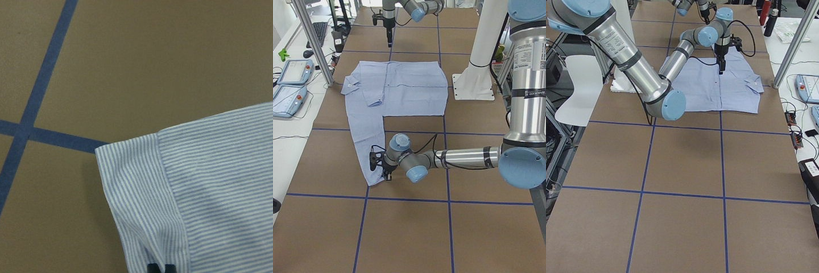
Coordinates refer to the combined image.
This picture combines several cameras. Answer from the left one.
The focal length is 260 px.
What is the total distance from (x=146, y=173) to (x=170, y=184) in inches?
0.70

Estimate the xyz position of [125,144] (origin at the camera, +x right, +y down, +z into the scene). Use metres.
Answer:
(-0.007, 0.005, 0.178)

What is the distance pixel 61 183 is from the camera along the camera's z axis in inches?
7.05

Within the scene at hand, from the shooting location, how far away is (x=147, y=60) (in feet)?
0.69

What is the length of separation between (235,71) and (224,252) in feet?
0.44

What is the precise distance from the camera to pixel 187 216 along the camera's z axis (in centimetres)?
16.9

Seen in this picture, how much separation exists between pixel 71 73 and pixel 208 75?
0.351ft

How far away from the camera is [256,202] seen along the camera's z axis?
0.564ft

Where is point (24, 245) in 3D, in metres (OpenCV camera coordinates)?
(-0.070, 0.069, 0.167)

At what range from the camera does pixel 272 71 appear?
210mm

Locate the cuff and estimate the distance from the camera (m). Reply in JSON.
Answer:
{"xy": [143, 194], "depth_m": 0.170}

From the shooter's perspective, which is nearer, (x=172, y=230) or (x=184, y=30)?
(x=172, y=230)

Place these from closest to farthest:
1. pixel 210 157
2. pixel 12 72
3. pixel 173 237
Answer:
pixel 173 237 < pixel 210 157 < pixel 12 72

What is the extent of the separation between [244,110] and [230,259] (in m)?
0.10

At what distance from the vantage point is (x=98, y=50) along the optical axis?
21.3cm

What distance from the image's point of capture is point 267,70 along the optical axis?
8.26 inches

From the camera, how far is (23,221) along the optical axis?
171 millimetres

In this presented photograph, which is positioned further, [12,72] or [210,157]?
[12,72]
